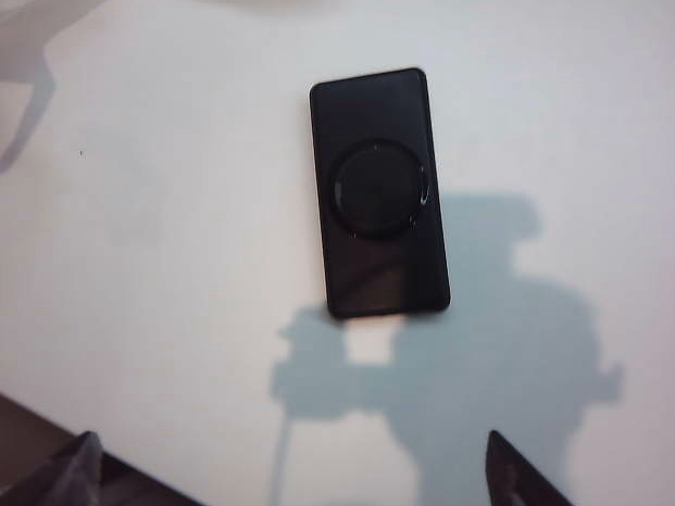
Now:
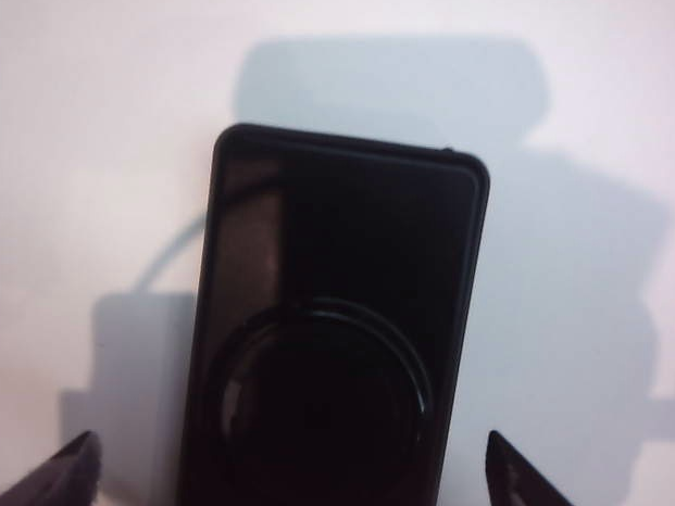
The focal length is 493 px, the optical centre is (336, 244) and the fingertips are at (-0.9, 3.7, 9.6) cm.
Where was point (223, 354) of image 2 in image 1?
[330, 173]
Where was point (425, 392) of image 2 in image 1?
[421, 164]
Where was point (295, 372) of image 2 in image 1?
[362, 171]
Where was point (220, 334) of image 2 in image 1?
[327, 164]
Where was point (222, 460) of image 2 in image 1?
[339, 219]
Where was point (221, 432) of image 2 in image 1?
[336, 205]
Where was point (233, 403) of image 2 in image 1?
[339, 192]
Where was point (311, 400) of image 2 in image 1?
[372, 181]
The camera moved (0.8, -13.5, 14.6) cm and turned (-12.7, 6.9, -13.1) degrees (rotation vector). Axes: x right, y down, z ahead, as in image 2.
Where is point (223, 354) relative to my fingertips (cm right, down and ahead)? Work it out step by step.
Same point in image 1: (330, 173)
Lens distortion: small
Corrected for the turn = (330, 173) rotated by (12.7, -6.9, 13.1) degrees = (299, 49)
Parallax in y = 49 - 354 = -305 px
Pixels from centre = 49 - 244 = -195 px
Depth = (focal length · move down - pixels from centre · move ahead) / parallax = (493 · (-13.5) - (-195) · 14.6) / (-305) = (-6655.5 - (-2847)) / (-305) = -3808.5 / (-305) = 12.5 cm
Right of the camera = (x - centre x) · depth / focal length = (223 - 336) · 12.5 / 493 = -2.9 cm
Down from the camera = (y - centre y) · depth / focal length = (354 - 244) · 12.5 / 493 = 2.8 cm
Offset = (right, down, depth) - fingertips = (-2.9, 2.8, 12.5) - (-0.9, 3.7, 9.6) = (-2.0, -0.9, 2.9) cm
If I closed now, would that point be between the fingertips? no
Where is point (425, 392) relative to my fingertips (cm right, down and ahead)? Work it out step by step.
Same point in image 1: (421, 164)
Lens distortion: small
Corrected for the turn = (421, 164) rotated by (12.7, -6.9, 13.1) degrees = (394, 65)
Parallax in y = 65 - 392 = -327 px
Pixels from centre = 65 - 244 = -179 px
Depth = (focal length · move down - pixels from centre · move ahead) / parallax = (493 · (-13.5) - (-179) · 14.6) / (-327) = (-6655.5 - (-2613.4)) / (-327) = -4042.1 / (-327) = 12.4 cm
Right of the camera = (x - centre x) · depth / focal length = (425 - 336) · 12.4 / 493 = 2.2 cm
Down from the camera = (y - centre y) · depth / focal length = (392 - 244) · 12.4 / 493 = 3.7 cm
Offset = (right, down, depth) - fingertips = (2.2, 3.7, 12.4) - (-0.9, 3.7, 9.6) = (3.1, 0.0, 2.8) cm
If I closed now, would that point be between the fingertips? no
